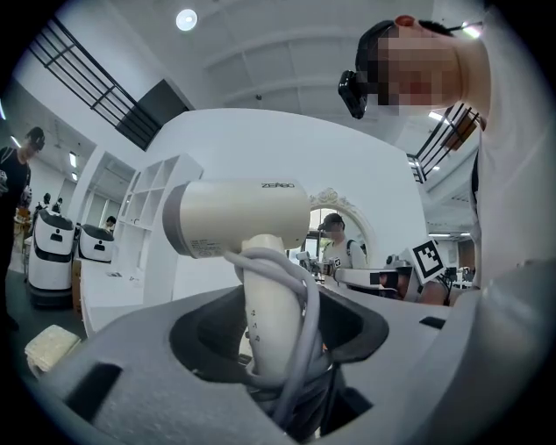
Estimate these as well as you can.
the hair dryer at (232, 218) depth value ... 7.8 cm
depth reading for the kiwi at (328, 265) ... Not in frame
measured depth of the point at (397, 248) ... 57.2 cm
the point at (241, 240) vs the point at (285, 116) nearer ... The point at (241, 240)
